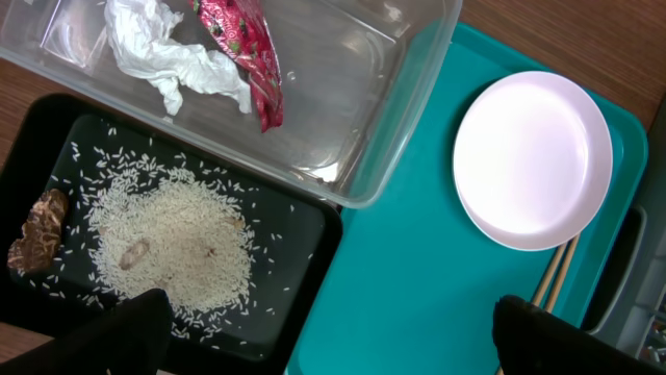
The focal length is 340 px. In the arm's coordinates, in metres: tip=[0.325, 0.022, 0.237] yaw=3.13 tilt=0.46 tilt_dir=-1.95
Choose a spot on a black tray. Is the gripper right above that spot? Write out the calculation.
Black tray: at (63, 120)
Going straight down, the gripper lands at: (291, 214)
Offset right in the image: about -0.199 m
Offset up in the image: about 0.085 m
Image right, in the arm's axes = (cos(yaw), sin(yaw)) = (cos(3.13), sin(3.13)) = (-1.000, 0.012)
Image up, in the arm's axes = (-sin(yaw), cos(yaw)) = (-0.012, -1.000)
Move = offset right * image right + offset up * image up = -0.199 * (-1.000, 0.012) + 0.085 * (-0.012, -1.000) = (0.198, -0.087) m
Goal = tip + move = (0.325, 0.022) + (0.198, -0.087) = (0.523, -0.065) m
Length of the move = sqrt(0.198^2 + (-0.087)^2) = 0.216 m
Lined up (within 0.02 m)? 0.216 >= 0.02, so no
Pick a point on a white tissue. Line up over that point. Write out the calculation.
White tissue: at (162, 61)
Going straight down, the gripper lands at: (291, 214)
Offset right in the image: about -0.106 m
Offset up in the image: about 0.129 m
Image right, in the arm's axes = (cos(yaw), sin(yaw)) = (cos(3.13), sin(3.13)) = (-1.000, 0.012)
Image up, in the arm's axes = (-sin(yaw), cos(yaw)) = (-0.012, -1.000)
Move = offset right * image right + offset up * image up = -0.106 * (-1.000, 0.012) + 0.129 * (-0.012, -1.000) = (0.104, -0.130) m
Goal = tip + move = (0.325, 0.022) + (0.104, -0.130) = (0.429, -0.108) m
Length of the move = sqrt(0.104^2 + (-0.130)^2) = 0.166 m
Lined up before the move (within 0.02 m)? 0.166 >= 0.02, so no
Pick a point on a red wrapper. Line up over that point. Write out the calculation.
Red wrapper: at (232, 17)
Going straight down, the gripper lands at: (291, 214)
Offset right in the image: about -0.052 m
Offset up in the image: about 0.170 m
Image right, in the arm's axes = (cos(yaw), sin(yaw)) = (cos(3.13), sin(3.13)) = (-1.000, 0.012)
Image up, in the arm's axes = (-sin(yaw), cos(yaw)) = (-0.012, -1.000)
Move = offset right * image right + offset up * image up = -0.052 * (-1.000, 0.012) + 0.170 * (-0.012, -1.000) = (0.050, -0.171) m
Goal = tip + move = (0.325, 0.022) + (0.050, -0.171) = (0.375, -0.149) m
Length of the move = sqrt(0.050^2 + (-0.171)^2) = 0.178 m
Lined up before the move (within 0.02 m)? 0.178 >= 0.02, so no
